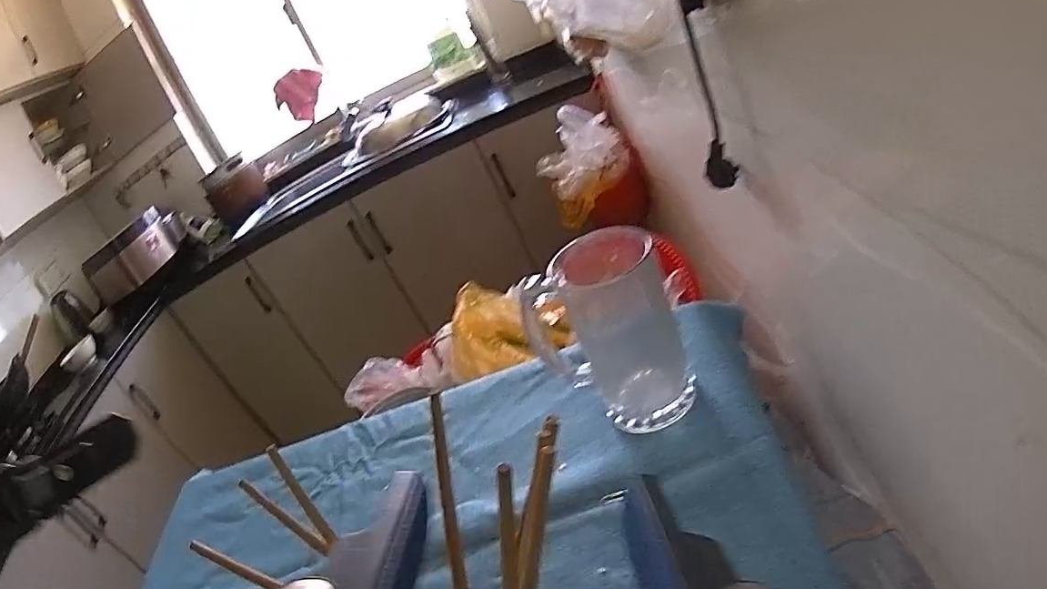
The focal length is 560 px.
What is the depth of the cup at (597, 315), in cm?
46.6
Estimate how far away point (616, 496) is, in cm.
40.9
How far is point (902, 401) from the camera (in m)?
0.361
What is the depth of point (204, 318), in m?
1.526
